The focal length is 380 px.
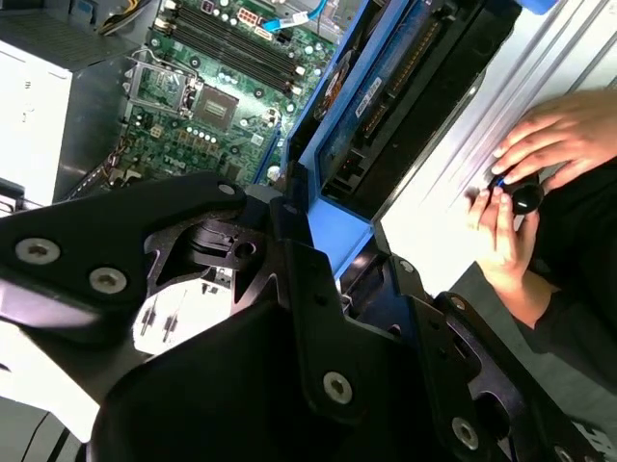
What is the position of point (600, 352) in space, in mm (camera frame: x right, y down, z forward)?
(454, 192, 584)

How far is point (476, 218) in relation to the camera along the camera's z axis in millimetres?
504

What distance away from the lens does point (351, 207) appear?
0.14 metres

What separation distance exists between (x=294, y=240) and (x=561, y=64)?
1.611 ft

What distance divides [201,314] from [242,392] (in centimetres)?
60.2

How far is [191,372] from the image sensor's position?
0.207 ft

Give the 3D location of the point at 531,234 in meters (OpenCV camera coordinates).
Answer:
(0.298, 0.007, 0.502)

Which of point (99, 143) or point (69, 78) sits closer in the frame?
point (69, 78)

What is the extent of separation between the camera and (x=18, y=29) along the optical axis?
298 mm

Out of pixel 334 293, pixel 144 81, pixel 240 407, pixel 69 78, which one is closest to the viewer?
pixel 240 407

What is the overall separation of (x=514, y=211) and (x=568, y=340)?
12.36 inches

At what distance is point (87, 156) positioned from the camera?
1.253ft

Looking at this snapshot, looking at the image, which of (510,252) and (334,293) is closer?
(334,293)

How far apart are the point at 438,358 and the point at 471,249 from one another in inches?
19.92

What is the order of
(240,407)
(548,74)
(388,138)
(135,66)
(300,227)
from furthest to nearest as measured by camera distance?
(548,74), (135,66), (388,138), (300,227), (240,407)

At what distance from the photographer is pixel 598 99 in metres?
0.43

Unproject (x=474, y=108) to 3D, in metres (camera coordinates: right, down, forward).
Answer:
(0.205, -0.148, 0.464)

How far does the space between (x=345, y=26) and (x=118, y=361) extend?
41.2cm

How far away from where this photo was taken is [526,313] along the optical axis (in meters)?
0.68

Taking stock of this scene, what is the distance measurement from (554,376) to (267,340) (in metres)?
2.47

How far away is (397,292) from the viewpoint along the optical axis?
0.11 meters

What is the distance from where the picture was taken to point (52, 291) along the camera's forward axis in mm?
60

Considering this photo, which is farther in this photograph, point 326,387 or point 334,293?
point 334,293
